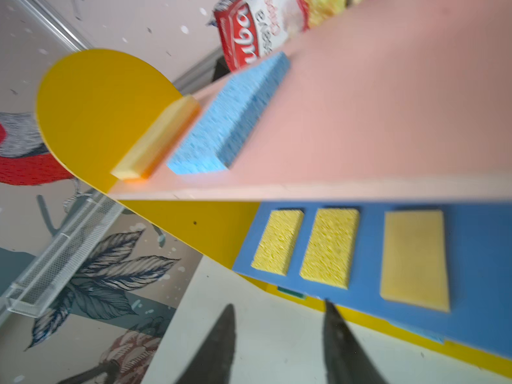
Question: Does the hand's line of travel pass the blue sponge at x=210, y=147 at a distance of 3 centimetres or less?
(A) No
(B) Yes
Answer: (A) No

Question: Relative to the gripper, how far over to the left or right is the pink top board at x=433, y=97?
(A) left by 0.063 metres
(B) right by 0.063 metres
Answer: (B) right by 0.063 metres

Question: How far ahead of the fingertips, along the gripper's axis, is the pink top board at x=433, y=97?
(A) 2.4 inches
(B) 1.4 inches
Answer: (B) 1.4 inches

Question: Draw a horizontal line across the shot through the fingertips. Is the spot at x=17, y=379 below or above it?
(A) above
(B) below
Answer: (B) below

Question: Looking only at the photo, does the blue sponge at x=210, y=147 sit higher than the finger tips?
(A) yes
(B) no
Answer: (A) yes

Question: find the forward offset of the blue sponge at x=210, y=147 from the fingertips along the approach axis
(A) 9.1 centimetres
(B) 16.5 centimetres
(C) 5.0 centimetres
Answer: (A) 9.1 centimetres

